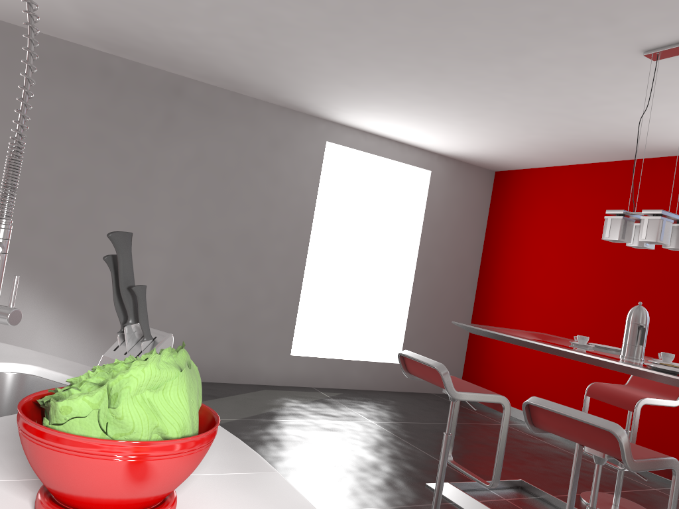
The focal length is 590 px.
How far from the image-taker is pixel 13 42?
4392mm

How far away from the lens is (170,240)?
504cm

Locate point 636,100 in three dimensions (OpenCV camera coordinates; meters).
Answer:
(1.93, -1.00, 3.83)

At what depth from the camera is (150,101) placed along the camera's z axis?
489 centimetres

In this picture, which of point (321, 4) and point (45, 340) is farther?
point (45, 340)

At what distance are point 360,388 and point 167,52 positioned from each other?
144 inches

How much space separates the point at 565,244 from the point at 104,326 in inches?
170

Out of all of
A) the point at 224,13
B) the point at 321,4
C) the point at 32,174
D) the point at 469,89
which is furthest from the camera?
the point at 32,174

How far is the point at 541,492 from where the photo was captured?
3.65 meters

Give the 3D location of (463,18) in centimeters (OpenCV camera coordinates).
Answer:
(65, -123, 307)

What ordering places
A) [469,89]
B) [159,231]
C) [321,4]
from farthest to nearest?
[159,231] → [469,89] → [321,4]

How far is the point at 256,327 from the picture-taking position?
547 centimetres

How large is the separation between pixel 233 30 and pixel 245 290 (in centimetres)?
240

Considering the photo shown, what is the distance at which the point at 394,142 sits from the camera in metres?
6.09

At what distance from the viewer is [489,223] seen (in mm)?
6745

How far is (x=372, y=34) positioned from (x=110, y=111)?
2413 millimetres

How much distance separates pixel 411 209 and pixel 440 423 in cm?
242

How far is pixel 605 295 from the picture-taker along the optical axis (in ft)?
17.4

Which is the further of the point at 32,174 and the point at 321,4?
the point at 32,174

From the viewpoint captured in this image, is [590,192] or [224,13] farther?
[590,192]

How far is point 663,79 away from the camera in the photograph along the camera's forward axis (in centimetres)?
342

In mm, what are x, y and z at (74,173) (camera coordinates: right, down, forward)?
(-2094, -637, 4648)

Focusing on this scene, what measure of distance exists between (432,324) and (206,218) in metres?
2.77
